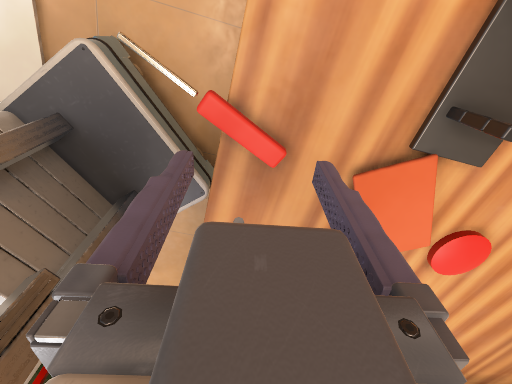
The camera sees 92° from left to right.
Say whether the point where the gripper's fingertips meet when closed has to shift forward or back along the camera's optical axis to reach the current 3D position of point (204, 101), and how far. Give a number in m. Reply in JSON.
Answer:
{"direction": "forward", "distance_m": 0.041}

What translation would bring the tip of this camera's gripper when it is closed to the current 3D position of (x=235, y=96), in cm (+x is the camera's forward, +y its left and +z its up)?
(5.2, 1.7, 6.7)

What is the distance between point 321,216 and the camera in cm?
28.9

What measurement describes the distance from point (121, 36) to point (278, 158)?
15.7cm

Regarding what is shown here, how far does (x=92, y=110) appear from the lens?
0.710 m

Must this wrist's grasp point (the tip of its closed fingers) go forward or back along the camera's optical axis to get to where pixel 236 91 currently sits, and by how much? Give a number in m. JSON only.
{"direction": "forward", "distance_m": 0.050}

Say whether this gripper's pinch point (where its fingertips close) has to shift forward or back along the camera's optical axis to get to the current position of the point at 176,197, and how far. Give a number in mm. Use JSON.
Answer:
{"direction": "back", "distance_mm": 43}

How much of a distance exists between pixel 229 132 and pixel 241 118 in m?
0.016

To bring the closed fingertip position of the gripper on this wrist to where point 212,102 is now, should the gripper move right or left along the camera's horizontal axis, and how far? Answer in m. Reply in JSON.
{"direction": "left", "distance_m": 0.036}

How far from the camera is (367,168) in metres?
0.257

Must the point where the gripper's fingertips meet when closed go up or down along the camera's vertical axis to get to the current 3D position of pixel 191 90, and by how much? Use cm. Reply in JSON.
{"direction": "up", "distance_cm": 6.8}

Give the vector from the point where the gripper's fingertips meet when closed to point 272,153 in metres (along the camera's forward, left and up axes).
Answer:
(0.065, -0.016, 0.019)

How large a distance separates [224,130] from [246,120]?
2.1 cm

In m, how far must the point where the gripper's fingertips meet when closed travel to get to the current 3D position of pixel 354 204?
0.071

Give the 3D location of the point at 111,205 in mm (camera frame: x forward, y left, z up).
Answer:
(871, 505, -47)

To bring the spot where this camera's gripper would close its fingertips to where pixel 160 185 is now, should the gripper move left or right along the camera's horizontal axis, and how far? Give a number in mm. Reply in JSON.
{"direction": "left", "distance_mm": 45}

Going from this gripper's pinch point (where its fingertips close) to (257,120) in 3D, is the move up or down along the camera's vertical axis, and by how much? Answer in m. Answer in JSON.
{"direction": "up", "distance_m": 0.050}

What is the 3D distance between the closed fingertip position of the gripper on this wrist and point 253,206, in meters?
0.118

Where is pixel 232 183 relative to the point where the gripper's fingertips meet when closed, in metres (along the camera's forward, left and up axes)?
(0.098, 0.024, -0.008)

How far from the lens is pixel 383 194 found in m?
0.261
